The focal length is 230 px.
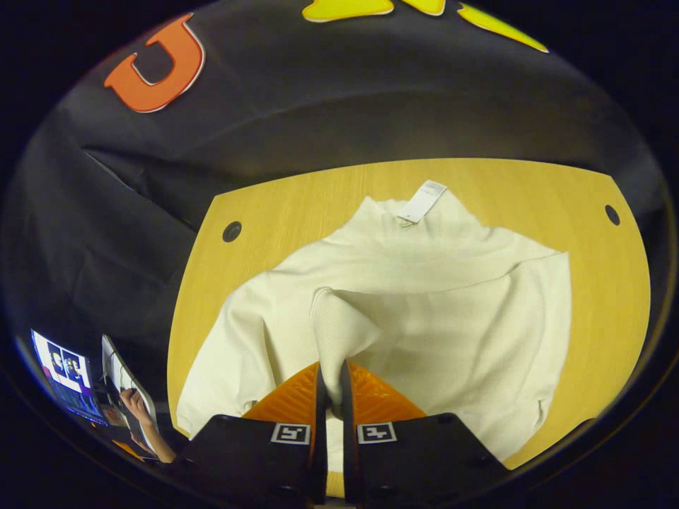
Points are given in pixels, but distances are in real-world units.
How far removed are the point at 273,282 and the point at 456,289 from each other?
278mm

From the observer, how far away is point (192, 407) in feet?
0.94

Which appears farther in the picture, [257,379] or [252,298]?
[252,298]

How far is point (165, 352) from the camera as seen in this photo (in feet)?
2.44

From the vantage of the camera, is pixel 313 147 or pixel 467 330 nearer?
pixel 467 330

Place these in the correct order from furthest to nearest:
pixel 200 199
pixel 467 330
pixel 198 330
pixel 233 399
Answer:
pixel 200 199
pixel 198 330
pixel 233 399
pixel 467 330

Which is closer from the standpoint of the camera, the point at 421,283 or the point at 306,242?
the point at 421,283

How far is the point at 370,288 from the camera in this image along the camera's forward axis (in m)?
0.31

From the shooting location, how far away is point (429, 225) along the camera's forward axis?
329mm

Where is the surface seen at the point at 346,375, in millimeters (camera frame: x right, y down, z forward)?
(4, 80, 115)

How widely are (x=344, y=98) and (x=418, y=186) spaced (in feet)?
0.73

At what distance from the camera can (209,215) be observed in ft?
1.85

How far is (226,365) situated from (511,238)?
1.769ft

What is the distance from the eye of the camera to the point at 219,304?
40.4cm

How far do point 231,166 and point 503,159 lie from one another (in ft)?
2.07

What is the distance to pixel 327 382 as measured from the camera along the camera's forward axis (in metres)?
0.11

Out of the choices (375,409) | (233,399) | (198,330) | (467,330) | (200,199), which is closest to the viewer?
(375,409)

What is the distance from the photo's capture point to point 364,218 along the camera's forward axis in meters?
0.37

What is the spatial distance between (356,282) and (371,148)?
0.988ft

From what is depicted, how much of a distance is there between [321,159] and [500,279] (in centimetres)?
42.4

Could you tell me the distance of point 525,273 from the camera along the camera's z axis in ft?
0.76

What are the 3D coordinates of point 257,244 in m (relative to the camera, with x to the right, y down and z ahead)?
(-0.168, -0.023, 0.441)

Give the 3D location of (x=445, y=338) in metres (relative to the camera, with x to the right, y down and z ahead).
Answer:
(0.130, 0.115, 0.235)
